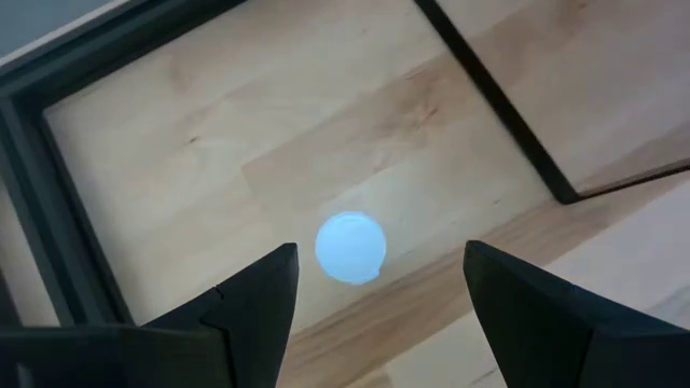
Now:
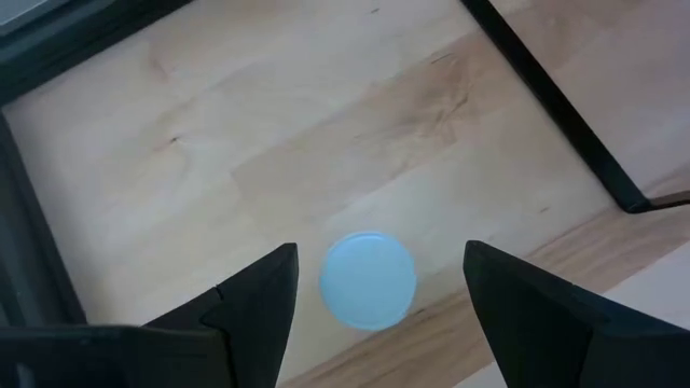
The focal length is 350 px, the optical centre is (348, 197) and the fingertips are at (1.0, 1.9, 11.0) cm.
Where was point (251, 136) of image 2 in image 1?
[258, 138]
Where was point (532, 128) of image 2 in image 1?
[489, 135]
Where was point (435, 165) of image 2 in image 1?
[410, 163]
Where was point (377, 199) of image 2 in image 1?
[362, 190]
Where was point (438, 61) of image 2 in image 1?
[413, 77]
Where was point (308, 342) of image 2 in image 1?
[304, 307]
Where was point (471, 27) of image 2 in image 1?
[441, 49]
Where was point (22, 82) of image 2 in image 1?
[61, 88]
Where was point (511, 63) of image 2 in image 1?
[473, 80]
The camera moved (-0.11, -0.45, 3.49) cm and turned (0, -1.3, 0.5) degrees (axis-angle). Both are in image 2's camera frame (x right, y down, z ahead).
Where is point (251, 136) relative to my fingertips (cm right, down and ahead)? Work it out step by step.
Same point in image 1: (258, 138)
Lens distortion: small
With the camera's turn undone = (258, 138) rotated by (0, 1.3, -0.5) degrees = (266, 139)
Parallax in x = 266 − 251 = 15 px
Pixels from centre = 266 − 348 = -82 px
Depth = (focal length × move right − pixels from centre × move ahead) / parallax = (350 × (-0.11) − (-82) × 3.49) / 15 = (-38.5 − (-286.18)) / 15 = 247.68 / 15 = 16.5 cm
Right of the camera = (x − centre x) × depth / focal length = (251 − 348) × 16.5 / 350 = -4.6 cm
Down from the camera = (y − centre y) × depth / focal length = (136 − 197) × 16.5 / 350 = -2.9 cm
Offset = (right, down, depth) − fingertips = (-4.6, -2.9, 16.5) − (1.0, 1.9, 11.0) = (-5.6, -4.8, 5.5) cm
Between the fingers? no
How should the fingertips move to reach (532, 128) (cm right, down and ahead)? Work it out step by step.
Same point in image 1: (489, 135)
Lens distortion: small
With the camera's turn undone = (489, 135) rotated by (0, 1.3, -0.5) degrees = (498, 133)
Parallax in x = 498 − 532 = -34 px
Pixels from centre = 498 − 348 = 150 px
Depth = (focal length × move right − pixels from centre × move ahead) / parallax = (350 × (-0.11) − 150 × 3.49) / (-34) = (-38.5 − 523.5) / (-34) = -562 / (-34) = 16.5 cm
Right of the camera = (x − centre x) × depth / focal length = (532 − 348) × 16.5 / 350 = 8.7 cm
Down from the camera = (y − centre y) × depth / focal length = (128 − 197) × 16.5 / 350 = -3.3 cm
Offset = (right, down, depth) − fingertips = (8.7, -3.3, 16.5) − (1.0, 1.9, 11.0) = (7.7, -5.2, 5.5) cm
Between the fingers? no
